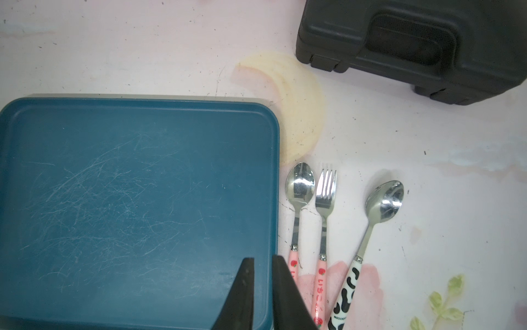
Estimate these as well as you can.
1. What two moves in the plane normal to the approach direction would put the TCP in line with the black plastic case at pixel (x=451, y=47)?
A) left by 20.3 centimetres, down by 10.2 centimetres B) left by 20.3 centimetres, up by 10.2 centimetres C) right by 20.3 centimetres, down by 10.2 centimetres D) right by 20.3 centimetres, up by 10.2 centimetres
D) right by 20.3 centimetres, up by 10.2 centimetres
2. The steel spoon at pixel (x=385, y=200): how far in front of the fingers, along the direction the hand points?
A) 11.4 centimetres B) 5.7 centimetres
A) 11.4 centimetres
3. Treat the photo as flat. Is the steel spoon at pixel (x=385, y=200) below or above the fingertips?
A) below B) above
B) above
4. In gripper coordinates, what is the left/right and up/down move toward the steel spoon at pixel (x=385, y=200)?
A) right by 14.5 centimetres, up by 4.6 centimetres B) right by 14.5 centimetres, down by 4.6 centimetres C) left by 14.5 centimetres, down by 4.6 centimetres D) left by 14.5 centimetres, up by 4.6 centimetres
B) right by 14.5 centimetres, down by 4.6 centimetres
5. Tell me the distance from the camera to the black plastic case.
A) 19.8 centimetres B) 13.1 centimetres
A) 19.8 centimetres
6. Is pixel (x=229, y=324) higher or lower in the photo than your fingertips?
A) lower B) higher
A) lower
